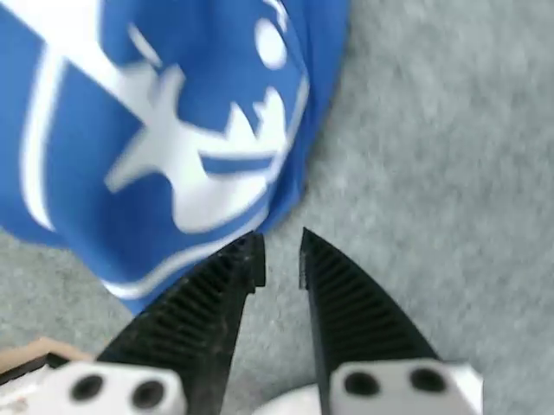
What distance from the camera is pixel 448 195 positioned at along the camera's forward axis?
0.19 meters

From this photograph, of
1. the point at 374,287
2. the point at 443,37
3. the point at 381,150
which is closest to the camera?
the point at 374,287

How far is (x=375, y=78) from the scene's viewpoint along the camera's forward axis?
16.7 centimetres

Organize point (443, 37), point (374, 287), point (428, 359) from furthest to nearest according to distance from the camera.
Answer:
point (443, 37) > point (374, 287) > point (428, 359)

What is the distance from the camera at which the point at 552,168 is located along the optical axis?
0.18 m

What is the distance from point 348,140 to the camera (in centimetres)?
17.9

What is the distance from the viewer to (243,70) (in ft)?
0.52

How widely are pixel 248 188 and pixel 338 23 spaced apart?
7.7 cm

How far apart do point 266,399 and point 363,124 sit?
0.19 metres

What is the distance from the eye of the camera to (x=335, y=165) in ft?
0.60

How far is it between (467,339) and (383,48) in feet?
0.57

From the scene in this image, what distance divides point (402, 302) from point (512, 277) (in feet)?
0.19

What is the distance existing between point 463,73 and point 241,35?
9.4cm

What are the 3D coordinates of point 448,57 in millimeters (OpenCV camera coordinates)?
(73, -60, 163)

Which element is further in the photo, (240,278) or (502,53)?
(502,53)

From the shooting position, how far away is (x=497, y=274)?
0.21 meters

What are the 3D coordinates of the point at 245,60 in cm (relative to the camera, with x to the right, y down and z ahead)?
(-1.1, -5.7, 15.8)

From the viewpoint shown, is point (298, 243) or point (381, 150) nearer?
point (381, 150)

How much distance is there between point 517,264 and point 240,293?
6.42 inches

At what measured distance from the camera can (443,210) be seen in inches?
7.56

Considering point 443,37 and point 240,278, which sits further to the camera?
point 443,37

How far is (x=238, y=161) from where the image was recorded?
0.17m

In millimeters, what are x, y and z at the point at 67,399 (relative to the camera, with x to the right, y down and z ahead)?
(-37, 36, 72)
